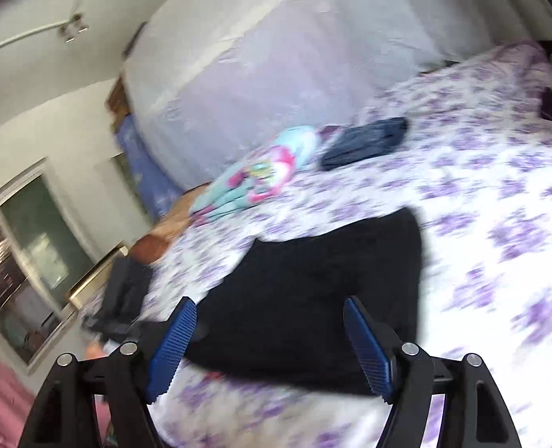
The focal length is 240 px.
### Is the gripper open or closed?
The gripper is open.

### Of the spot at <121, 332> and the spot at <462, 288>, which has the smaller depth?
Of the spot at <121, 332> and the spot at <462, 288>, the shallower in depth is the spot at <462, 288>.

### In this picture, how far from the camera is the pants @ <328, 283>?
From the look of it, the pants @ <328, 283> are 0.237 m from the camera.

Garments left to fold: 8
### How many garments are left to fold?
8 garments

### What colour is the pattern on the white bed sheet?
The pattern is purple.

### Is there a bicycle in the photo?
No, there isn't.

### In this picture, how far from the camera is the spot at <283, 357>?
Relative to the camera, the spot at <283, 357> sits at a depth of 0.188 m.

